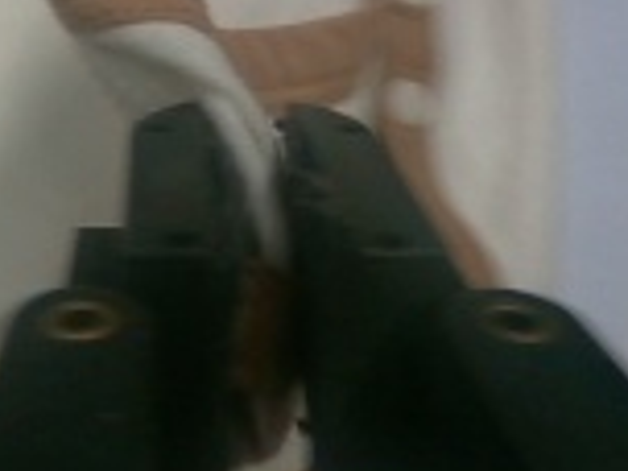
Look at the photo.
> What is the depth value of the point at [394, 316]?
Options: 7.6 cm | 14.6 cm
7.6 cm
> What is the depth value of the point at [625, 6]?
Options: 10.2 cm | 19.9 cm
19.9 cm
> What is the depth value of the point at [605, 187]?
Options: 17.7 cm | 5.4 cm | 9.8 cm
17.7 cm
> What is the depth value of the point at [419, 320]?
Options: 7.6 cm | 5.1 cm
7.6 cm
